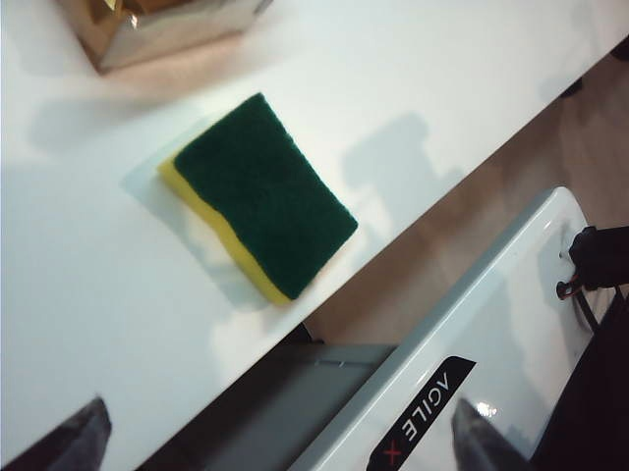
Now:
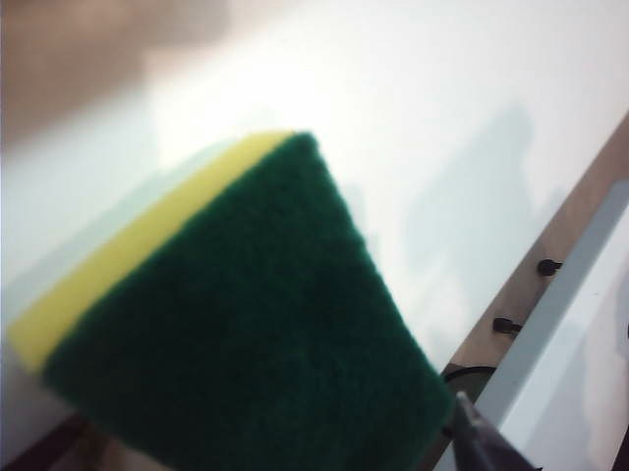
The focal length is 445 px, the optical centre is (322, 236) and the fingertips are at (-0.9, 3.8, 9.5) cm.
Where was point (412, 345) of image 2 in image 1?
[328, 192]
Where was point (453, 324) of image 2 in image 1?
[382, 225]
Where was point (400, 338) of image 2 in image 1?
[320, 187]
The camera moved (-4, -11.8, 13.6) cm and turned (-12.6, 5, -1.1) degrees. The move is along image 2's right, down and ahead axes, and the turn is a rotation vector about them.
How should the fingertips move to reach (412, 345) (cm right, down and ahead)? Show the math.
In image 1: (328, 192)
Lens distortion: small
With the camera's turn undone = (328, 192) rotated by (12.6, -5, 1.1) degrees = (290, 89)
Disparity in y = 89 - 345 = -256 px
Pixels from centre = 89 - 236 = -147 px
Depth = (focal length * move down - pixels from centre * move ahead) / disparity = (445 * (-11.8) - (-147) * 13.6) / (-256) = (-5251 - (-1999.2)) / (-256) = -3251.8 / (-256) = 12.7 cm
Right of the camera = (x - centre x) * depth / focal length = (412 - 322) * 12.7 / 445 = 2.6 cm
Down from the camera = (y - centre y) * depth / focal length = (345 - 236) * 12.7 / 445 = 3.1 cm
From the fingertips = (right, down, depth) - fingertips = (2.6, 3.1, 12.7) - (-0.9, 3.8, 9.5) = (3.5, -0.7, 3.2) cm
Between the fingers? no
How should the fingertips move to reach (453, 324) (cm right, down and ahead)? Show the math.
In image 1: (382, 225)
Lens distortion: small
With the camera's turn undone = (382, 225) rotated by (12.6, -5, 1.1) degrees = (345, 126)
Disparity in y = 126 - 324 = -198 px
Pixels from centre = 126 - 236 = -110 px
Depth = (focal length * move down - pixels from centre * move ahead) / disparity = (445 * (-11.8) - (-110) * 13.6) / (-198) = (-5251 - (-1496)) / (-198) = -3755 / (-198) = 19.0 cm
Right of the camera = (x - centre x) * depth / focal length = (453 - 322) * 19.0 / 445 = 5.6 cm
Down from the camera = (y - centre y) * depth / focal length = (324 - 236) * 19.0 / 445 = 3.8 cm
From the fingertips = (right, down, depth) - fingertips = (5.6, 3.8, 19.0) - (-0.9, 3.8, 9.5) = (6.5, 0.0, 9.5) cm
Between the fingers? no
